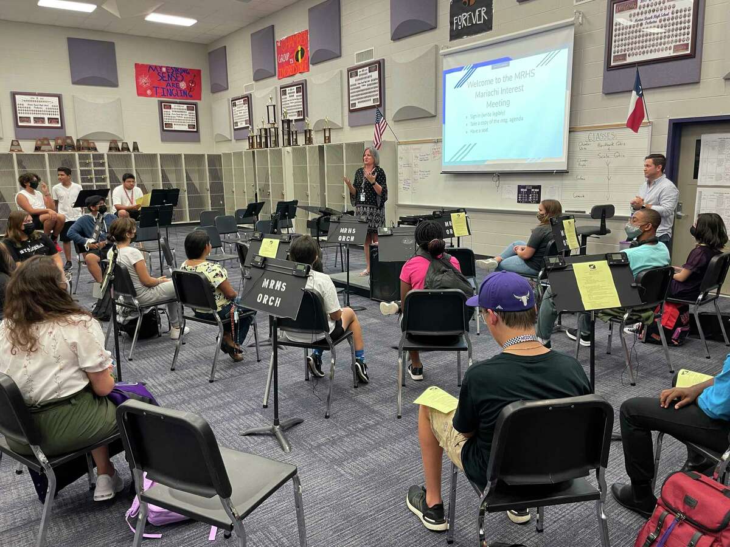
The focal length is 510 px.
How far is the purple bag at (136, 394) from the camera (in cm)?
227.1
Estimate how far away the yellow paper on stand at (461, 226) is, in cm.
530.5
